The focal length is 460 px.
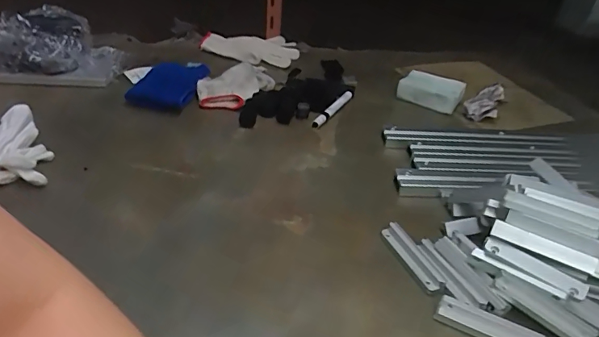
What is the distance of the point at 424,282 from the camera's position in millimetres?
495

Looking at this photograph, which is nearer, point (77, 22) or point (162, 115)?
point (162, 115)

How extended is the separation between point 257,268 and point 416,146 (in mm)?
346

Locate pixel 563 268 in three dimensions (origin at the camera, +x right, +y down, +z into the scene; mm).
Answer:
(266, 100, 458)

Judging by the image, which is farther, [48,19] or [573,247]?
[48,19]

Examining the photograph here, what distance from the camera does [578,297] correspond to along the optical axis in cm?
44.5

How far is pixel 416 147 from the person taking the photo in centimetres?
72.2

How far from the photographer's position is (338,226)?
22.42 inches

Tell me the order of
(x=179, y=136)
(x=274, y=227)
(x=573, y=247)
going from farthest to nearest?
1. (x=179, y=136)
2. (x=274, y=227)
3. (x=573, y=247)

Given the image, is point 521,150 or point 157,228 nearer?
point 157,228

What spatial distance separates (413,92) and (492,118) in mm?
150

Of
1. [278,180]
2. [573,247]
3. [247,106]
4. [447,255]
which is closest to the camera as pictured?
[573,247]

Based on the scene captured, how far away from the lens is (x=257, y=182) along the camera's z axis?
0.639m

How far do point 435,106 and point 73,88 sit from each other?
2.127 ft

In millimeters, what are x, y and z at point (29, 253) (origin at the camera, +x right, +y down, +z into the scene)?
(-151, 48, 255)

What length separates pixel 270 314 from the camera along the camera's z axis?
1.520 feet

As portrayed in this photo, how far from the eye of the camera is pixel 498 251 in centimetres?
48.0

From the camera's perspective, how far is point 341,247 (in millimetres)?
545

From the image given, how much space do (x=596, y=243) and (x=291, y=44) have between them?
2.409 feet

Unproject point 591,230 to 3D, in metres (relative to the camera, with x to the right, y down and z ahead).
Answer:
(0.302, 0.064, 0.470)

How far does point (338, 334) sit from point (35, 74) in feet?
2.224

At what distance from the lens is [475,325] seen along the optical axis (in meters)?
0.446

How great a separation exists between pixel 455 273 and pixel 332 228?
0.502 ft
